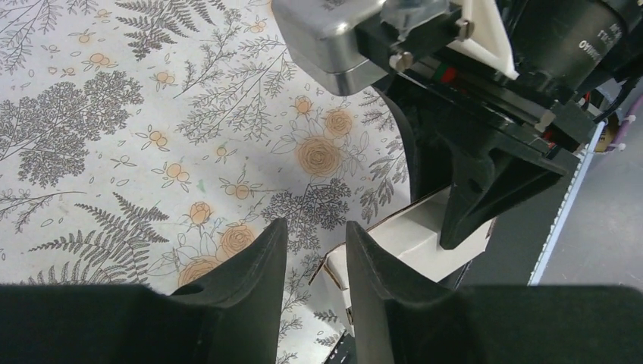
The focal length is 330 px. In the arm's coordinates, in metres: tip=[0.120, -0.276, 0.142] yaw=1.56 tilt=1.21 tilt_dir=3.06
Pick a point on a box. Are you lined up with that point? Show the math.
Box: pixel (405, 233)
Where the gripper would land if lowered vertically: (291, 259)
Gap right in the picture ≈ 0.061 m
Gap up in the picture ≈ 0.007 m
Picture right, in the arm's axes = (cos(yaw), sin(yaw)) = (cos(1.56), sin(1.56)) = (0.011, 1.000)
Picture up, in the arm's axes = (-sin(yaw), cos(yaw)) = (-1.000, 0.011)
Move = gap right × picture right + gap up × picture up = 0.061 × (0.011, 1.000) + 0.007 × (-1.000, 0.011) = (-0.006, 0.061) m
Goal = tip + move = (0.120, -0.276) + (-0.006, 0.061) = (0.114, -0.215) m
Length of the move = √((-0.006)² + 0.061²) = 0.061 m
Lined up (within 0.02 m)? 0.061 ≥ 0.02, so no
